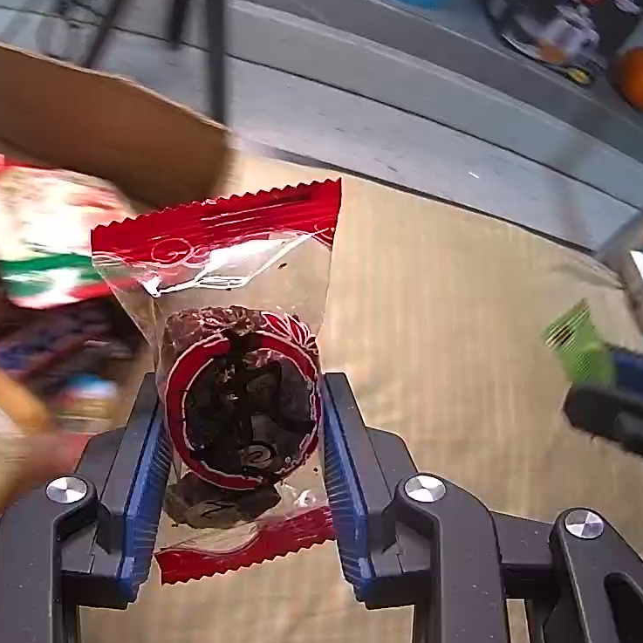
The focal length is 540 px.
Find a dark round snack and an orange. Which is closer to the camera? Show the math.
Dark round snack: at (248, 403), depth ≈ 10.0 cm
Orange: at (640, 77), depth ≈ 40.6 cm
Depths: 10.0 < 40.6
Answer: dark round snack
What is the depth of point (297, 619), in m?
0.187
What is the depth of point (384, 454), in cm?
8.8
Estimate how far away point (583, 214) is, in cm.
44.6
